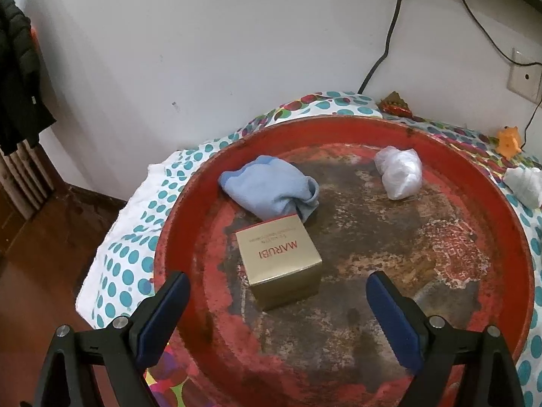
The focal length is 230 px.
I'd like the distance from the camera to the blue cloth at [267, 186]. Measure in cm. 18.5 cm
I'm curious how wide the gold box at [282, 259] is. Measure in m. 0.043 m
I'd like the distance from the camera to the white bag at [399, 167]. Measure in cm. 19.4 cm
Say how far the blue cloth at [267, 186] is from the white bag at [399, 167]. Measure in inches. 4.9 in
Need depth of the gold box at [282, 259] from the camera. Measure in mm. 132 mm
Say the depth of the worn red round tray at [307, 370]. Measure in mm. 121 mm
